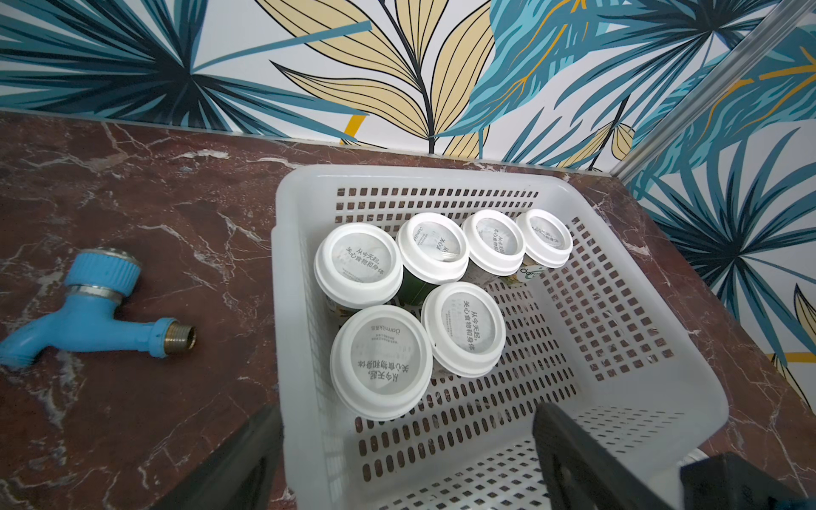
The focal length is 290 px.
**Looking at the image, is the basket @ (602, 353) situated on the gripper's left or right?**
right

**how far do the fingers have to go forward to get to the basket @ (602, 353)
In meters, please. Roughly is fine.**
around 0.18 meters

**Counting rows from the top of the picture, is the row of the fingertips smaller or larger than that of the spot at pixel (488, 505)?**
smaller

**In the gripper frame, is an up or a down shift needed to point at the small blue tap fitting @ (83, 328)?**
down

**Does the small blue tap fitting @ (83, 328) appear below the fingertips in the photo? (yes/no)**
no

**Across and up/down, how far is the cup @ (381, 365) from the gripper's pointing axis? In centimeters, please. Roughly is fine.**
2 centimeters to the left, 7 centimeters down

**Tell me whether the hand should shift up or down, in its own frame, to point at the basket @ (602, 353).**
down

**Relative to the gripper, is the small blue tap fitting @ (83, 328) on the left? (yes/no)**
yes

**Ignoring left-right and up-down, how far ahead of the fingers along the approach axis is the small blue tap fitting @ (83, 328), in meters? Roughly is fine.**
around 0.10 meters

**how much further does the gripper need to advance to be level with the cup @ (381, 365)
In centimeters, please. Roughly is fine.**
around 8 centimeters

